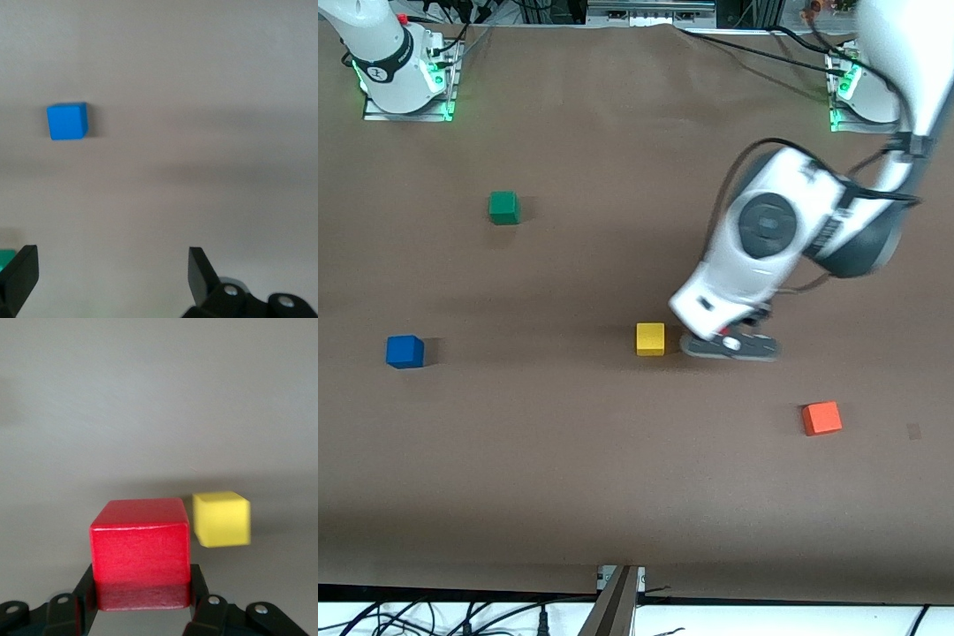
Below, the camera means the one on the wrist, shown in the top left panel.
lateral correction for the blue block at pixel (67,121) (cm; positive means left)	8.2
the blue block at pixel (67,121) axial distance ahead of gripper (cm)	22.0
